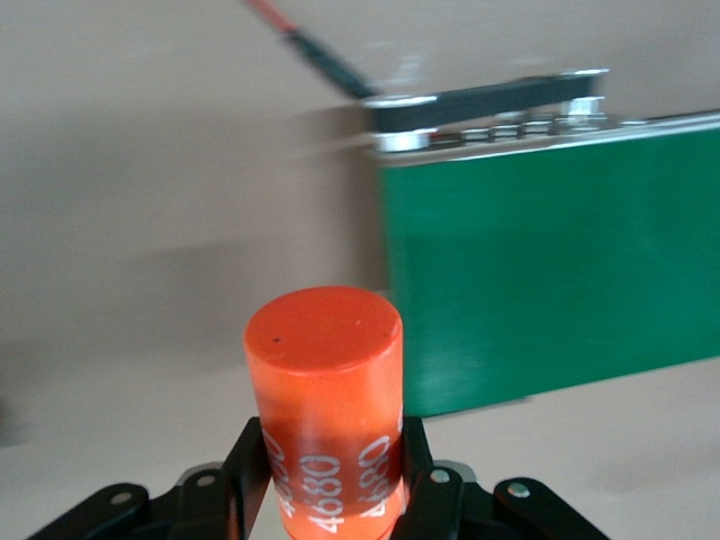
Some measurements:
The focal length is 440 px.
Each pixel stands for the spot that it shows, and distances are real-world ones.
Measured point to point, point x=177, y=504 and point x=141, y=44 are 20.3 centimeters apart.
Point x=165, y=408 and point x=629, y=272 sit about 30.5 centimeters from each other.
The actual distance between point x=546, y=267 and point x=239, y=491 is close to 17.4 centimeters.
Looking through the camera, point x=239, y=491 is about 12.1 centimeters away.
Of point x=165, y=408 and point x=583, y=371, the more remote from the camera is point x=165, y=408.
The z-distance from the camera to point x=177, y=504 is 10.9 centimeters.
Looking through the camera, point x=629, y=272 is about 23.1 centimeters away.
